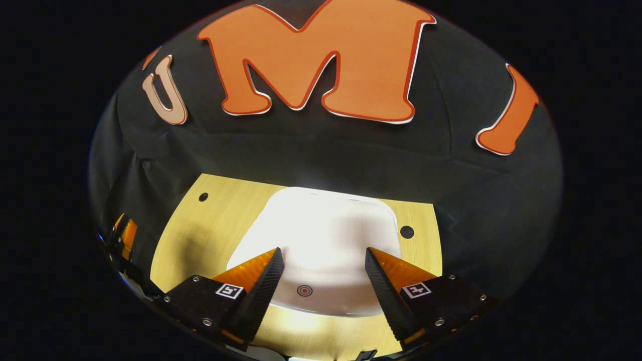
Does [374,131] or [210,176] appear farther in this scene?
[210,176]

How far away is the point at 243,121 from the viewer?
0.285 meters

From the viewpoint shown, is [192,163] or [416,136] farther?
[192,163]

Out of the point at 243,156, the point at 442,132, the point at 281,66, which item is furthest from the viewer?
the point at 243,156

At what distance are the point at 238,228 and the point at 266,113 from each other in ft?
1.448

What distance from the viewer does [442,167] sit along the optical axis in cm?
30.1

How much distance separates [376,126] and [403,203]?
0.416 meters

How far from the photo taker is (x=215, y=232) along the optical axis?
0.474 m

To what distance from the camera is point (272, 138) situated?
0.328m

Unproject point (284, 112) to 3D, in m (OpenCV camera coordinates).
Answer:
(-0.067, -0.146, 0.252)

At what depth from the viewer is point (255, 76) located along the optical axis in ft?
0.585

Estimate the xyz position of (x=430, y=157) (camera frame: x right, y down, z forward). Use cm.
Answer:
(23.3, -6.6, 28.5)

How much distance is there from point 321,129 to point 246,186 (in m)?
0.473

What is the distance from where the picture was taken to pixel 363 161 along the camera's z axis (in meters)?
0.352

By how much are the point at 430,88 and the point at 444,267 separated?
82.2 cm

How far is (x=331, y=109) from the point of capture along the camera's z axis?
0.226m

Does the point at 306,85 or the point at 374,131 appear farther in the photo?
the point at 374,131

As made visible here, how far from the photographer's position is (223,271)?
381 millimetres

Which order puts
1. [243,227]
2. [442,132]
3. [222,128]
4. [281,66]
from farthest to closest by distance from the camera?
[243,227]
[222,128]
[442,132]
[281,66]

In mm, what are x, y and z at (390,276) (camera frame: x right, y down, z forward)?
(48, 73, 89)

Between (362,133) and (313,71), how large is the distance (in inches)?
5.98

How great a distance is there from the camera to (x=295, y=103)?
22.3cm

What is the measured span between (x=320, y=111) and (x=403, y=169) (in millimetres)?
245
